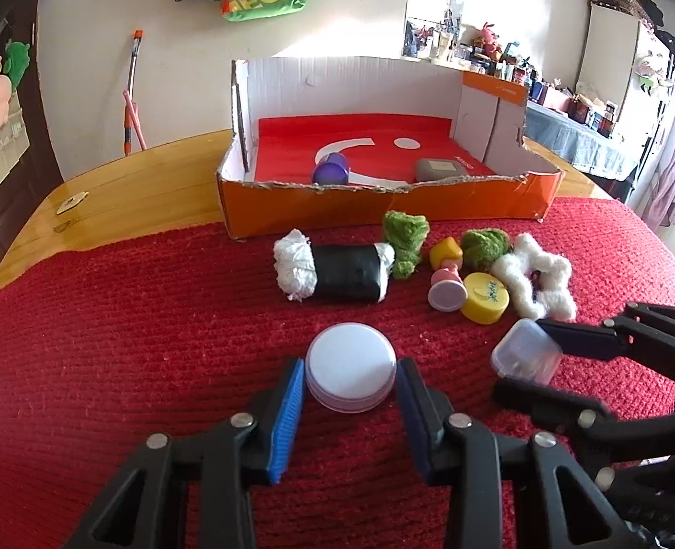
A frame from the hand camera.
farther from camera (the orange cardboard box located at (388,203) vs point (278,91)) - point (278,91)
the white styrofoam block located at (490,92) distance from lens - white styrofoam block not found
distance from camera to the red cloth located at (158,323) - 14 cm
